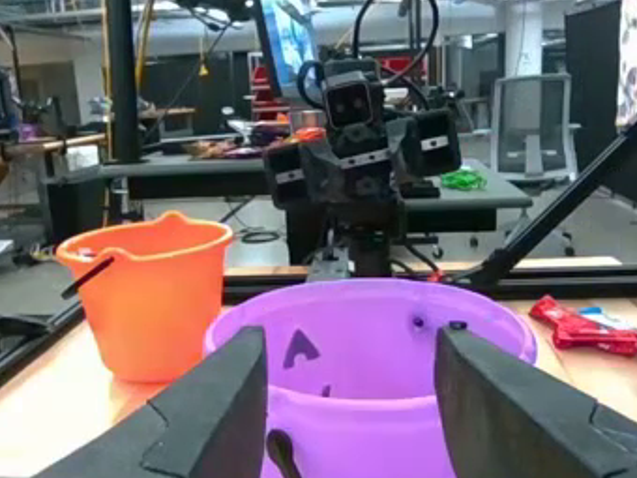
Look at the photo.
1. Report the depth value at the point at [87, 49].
roughly 539.7 centimetres
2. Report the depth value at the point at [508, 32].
roughly 498.7 centimetres
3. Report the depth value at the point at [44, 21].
roughly 519.7 centimetres
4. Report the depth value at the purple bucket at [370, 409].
roughly 25.0 centimetres
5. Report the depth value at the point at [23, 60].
roughly 532.4 centimetres
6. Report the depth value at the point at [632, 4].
roughly 514.1 centimetres
